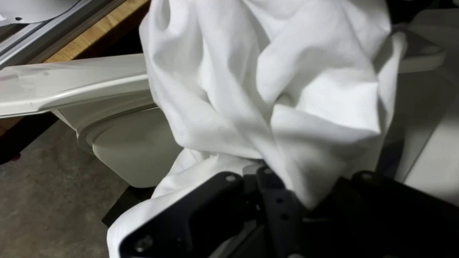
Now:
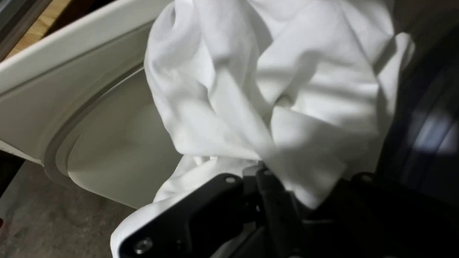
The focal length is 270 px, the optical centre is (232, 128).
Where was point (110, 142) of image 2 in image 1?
[131, 135]
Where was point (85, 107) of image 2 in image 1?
[126, 112]
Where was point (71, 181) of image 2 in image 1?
[91, 150]
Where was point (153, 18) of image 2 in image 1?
hidden
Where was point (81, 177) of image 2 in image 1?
[102, 152]
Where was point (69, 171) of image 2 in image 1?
[94, 144]
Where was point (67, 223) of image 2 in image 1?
[54, 165]
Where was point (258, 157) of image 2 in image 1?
moved
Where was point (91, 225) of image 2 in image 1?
[75, 174]
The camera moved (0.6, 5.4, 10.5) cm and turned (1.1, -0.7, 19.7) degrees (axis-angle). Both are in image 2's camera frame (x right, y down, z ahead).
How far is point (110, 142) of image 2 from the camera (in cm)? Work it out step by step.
Same point in image 1: (131, 135)
Lens distortion: small
Corrected for the turn = (131, 135) rotated by (-1.1, 0.7, -19.7) degrees = (144, 173)
Parallax in x = 144 − 110 = 34 px
Pixels from centre = 144 − 232 = -88 px
Depth = (focal length × move right − pixels from centre × move ahead) ÷ parallax = (270 × 0.6 − (-88) × 10.5) ÷ 34 = (162 − (-924)) ÷ 34 = 1086 ÷ 34 = 31.9 cm
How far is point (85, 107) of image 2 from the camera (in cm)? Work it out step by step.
Same point in image 1: (126, 112)
Lens distortion: small
Corrected for the turn = (126, 112) rotated by (-1.1, 0.7, -19.7) degrees = (131, 153)
Parallax in x = 131 − 85 = 46 px
Pixels from centre = 131 − 232 = -101 px
Depth = (focal length × move right − pixels from centre × move ahead) ÷ parallax = (270 × 0.6 − (-101) × 10.5) ÷ 46 = (162 − (-1060.5)) ÷ 46 = 1222.5 ÷ 46 = 26.6 cm
